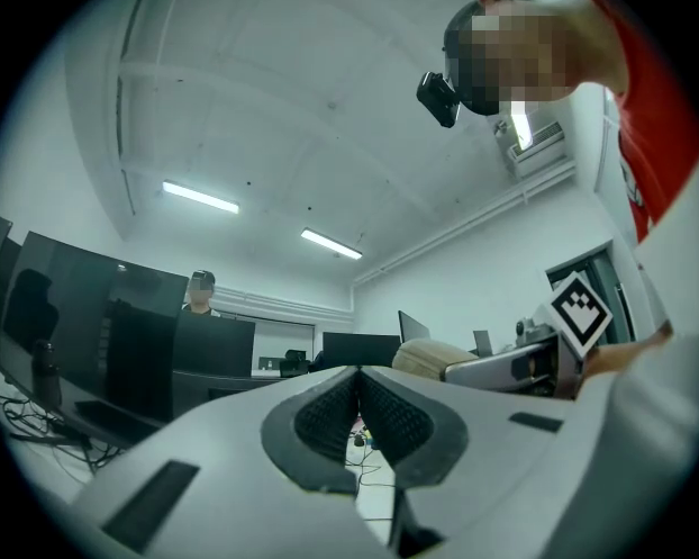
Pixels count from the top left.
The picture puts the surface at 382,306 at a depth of 355 centimetres.
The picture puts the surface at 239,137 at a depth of 161 centimetres.
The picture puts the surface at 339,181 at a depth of 237 centimetres.
